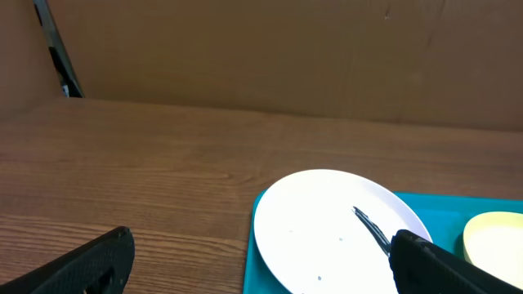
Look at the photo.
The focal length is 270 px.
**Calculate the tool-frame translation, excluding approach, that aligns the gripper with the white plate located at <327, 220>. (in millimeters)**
Move 78 mm right and 147 mm down.

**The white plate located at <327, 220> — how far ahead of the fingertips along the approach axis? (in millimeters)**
About 177 mm, forward only.

